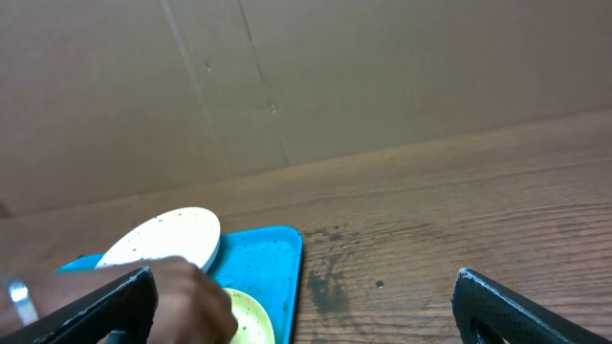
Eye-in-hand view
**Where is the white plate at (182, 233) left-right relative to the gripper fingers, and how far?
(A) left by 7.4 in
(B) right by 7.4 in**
(A)

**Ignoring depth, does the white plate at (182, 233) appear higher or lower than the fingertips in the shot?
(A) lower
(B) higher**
(B)

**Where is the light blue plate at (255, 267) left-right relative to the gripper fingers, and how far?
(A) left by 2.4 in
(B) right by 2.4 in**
(A)

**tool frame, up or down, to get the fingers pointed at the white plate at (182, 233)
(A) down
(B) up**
(A)

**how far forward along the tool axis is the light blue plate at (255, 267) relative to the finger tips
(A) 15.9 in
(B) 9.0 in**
(B)

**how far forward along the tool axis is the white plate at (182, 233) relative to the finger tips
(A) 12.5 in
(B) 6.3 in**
(A)

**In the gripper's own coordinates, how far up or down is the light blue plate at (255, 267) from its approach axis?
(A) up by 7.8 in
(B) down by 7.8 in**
(B)

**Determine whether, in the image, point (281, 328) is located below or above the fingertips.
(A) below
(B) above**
(A)

